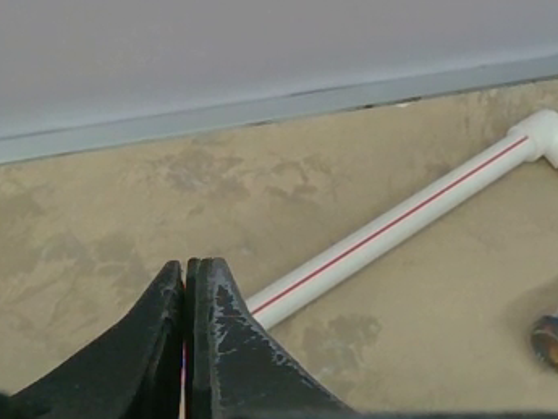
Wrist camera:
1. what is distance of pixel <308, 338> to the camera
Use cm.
Approx. 50.1 centimeters
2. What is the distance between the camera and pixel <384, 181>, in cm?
Approx. 57.1 centimeters
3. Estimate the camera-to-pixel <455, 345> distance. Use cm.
Approx. 51.9 centimeters
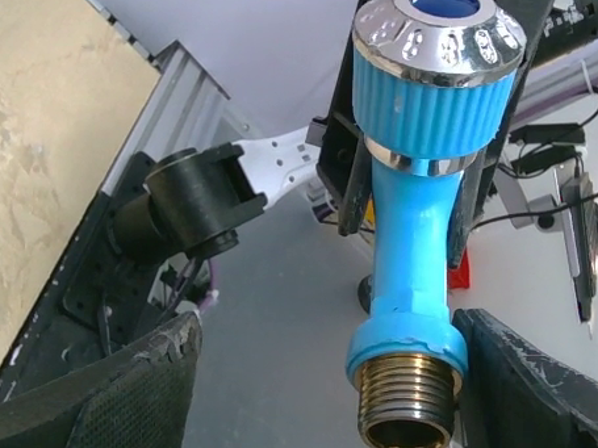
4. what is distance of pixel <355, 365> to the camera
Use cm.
Approx. 12.2 centimeters
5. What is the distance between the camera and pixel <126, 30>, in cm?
Approx. 70.4 centimeters
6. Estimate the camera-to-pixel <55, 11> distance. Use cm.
Approx. 60.0 centimeters
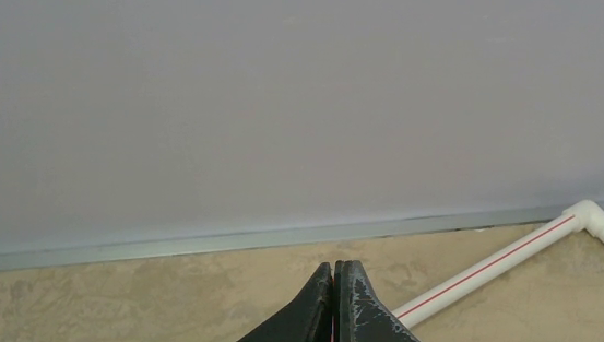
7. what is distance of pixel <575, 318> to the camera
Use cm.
Approx. 50.2 centimeters
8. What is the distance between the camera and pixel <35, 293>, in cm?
Approx. 53.9 centimeters
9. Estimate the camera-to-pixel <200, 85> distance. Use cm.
Approx. 43.3 centimeters
